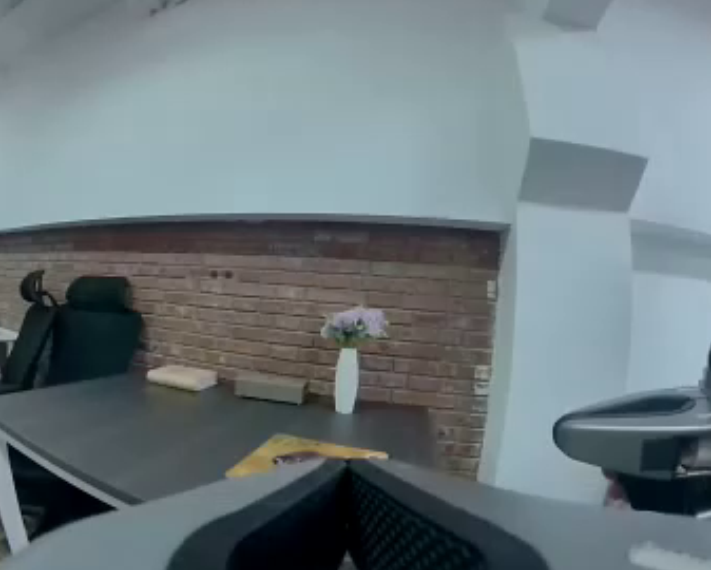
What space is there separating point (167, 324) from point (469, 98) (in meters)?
1.562

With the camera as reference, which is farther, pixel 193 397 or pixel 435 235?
pixel 435 235

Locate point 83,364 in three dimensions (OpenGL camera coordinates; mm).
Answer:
(-1252, -351, -1160)

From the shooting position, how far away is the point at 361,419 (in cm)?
94.0

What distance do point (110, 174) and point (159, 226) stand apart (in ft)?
1.275

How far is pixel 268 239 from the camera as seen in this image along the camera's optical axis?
1275 millimetres

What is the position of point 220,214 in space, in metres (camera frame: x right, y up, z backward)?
(-0.529, 0.284, -1.184)

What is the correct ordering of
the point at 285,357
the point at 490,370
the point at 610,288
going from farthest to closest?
the point at 285,357
the point at 490,370
the point at 610,288

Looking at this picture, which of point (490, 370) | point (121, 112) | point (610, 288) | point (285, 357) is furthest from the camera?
point (121, 112)

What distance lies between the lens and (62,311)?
1229 mm

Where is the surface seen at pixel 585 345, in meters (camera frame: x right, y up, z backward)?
(0.728, -0.181, -0.878)

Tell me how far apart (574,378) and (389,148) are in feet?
3.235

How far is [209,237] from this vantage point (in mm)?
1317

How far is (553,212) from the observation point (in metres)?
0.940

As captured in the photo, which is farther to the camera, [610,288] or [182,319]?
[182,319]

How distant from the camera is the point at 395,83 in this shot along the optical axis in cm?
111.5

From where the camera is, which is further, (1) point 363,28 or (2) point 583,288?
(1) point 363,28

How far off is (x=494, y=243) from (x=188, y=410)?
118.5cm

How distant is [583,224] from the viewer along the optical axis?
36.19 inches

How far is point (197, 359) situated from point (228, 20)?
65.97 inches

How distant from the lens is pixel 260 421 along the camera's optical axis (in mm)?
834

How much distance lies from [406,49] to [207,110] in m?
0.872

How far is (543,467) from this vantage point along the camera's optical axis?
85.2 cm
